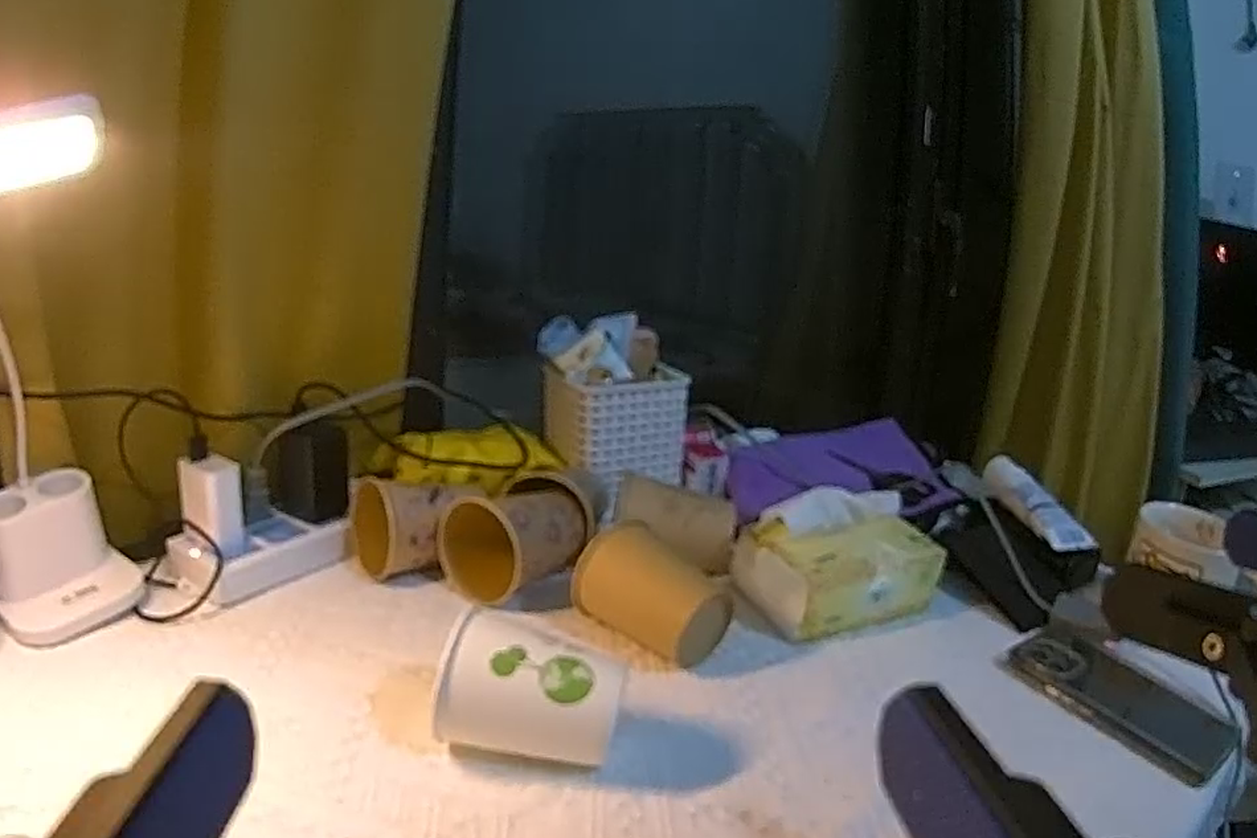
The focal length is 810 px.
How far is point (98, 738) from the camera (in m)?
0.356
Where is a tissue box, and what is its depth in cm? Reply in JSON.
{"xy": [879, 569], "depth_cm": 49.5}
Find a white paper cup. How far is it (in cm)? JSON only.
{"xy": [518, 690], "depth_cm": 35.8}
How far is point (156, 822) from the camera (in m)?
0.085
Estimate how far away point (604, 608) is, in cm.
48.2
